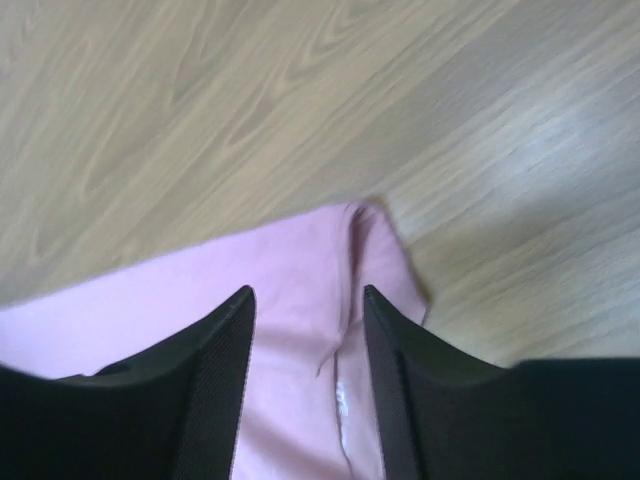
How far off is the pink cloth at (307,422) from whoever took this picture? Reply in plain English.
Its depth is about 25.6 cm.
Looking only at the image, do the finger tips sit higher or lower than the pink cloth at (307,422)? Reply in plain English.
The finger tips are higher in the image.
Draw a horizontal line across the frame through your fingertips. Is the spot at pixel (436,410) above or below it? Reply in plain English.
The spot at pixel (436,410) appears below the fingertips in the frame.
